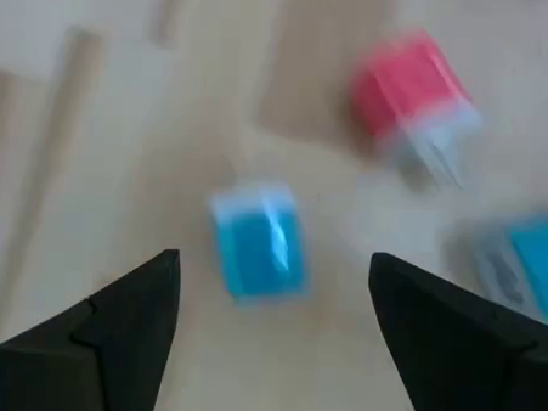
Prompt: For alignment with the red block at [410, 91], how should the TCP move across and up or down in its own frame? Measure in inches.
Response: The gripper should go 1.8 in right and 1.7 in up.

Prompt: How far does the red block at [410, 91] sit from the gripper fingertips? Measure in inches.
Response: About 2.9 in straight-line.

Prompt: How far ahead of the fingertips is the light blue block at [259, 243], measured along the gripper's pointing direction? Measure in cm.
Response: Still 2.0 cm.

